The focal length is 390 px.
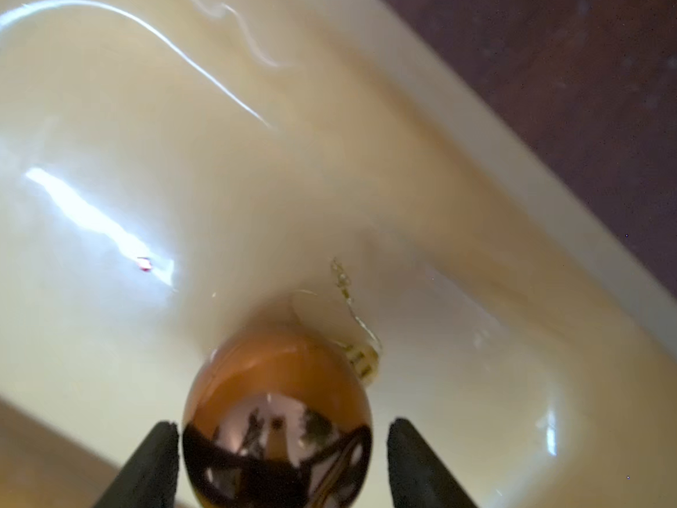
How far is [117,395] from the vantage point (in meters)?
0.121

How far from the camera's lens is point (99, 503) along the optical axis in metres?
0.060

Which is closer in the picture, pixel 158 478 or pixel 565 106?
pixel 158 478

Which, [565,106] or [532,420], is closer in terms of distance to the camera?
[565,106]

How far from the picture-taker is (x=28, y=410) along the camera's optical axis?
11.7 cm

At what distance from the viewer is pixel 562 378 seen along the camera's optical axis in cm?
15.3

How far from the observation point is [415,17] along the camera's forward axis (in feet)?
0.339

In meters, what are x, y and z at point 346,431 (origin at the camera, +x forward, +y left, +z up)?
(0.093, -0.001, -0.037)

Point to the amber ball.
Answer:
(277,441)

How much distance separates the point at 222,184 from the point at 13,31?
0.062 metres

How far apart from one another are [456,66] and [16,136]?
0.394 feet

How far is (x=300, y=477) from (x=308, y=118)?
0.268 ft

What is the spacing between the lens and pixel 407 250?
0.125 m

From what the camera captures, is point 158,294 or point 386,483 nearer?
point 158,294

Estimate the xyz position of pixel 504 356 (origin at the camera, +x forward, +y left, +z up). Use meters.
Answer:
(0.145, -0.055, -0.032)

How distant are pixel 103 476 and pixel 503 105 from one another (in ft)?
0.556

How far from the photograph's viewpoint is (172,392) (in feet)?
0.409

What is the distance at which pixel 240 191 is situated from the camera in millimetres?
108
